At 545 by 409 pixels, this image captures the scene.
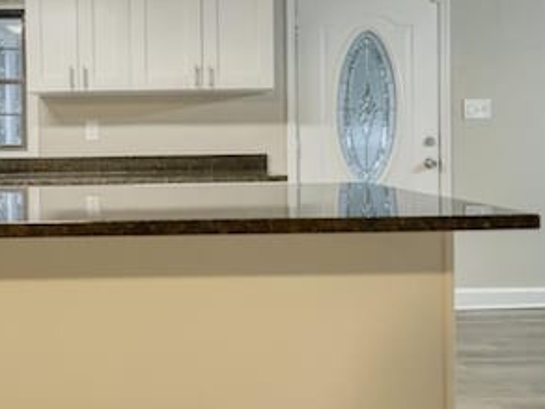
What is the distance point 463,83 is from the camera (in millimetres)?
4277

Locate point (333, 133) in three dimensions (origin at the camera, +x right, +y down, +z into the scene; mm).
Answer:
(373, -462, 4219)

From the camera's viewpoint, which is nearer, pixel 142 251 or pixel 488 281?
pixel 142 251

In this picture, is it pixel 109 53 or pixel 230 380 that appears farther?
pixel 109 53

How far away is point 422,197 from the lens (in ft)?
5.43

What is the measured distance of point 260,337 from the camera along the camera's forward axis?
1441 mm

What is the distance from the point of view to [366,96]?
4.22 m

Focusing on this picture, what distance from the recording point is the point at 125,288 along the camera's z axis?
1380mm

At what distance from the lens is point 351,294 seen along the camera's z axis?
1.46m

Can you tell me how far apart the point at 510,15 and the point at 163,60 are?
7.38 feet

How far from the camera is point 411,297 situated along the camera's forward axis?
1.49 meters

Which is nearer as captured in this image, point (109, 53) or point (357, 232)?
point (357, 232)

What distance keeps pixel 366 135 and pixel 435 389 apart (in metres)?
2.86

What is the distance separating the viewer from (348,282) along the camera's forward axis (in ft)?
4.80

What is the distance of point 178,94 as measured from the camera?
12.7 ft

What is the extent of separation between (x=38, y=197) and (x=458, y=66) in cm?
325

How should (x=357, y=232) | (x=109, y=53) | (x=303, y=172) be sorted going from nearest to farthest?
(x=357, y=232)
(x=109, y=53)
(x=303, y=172)

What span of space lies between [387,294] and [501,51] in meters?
3.27

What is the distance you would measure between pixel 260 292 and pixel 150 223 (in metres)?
0.34

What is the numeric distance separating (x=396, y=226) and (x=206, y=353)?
489 mm

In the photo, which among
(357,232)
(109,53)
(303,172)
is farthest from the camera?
(303,172)

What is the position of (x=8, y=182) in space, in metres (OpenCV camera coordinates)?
(-1.57, -0.13, 3.64)

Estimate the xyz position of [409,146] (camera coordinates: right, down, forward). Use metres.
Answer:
(0.85, -0.38, 4.27)
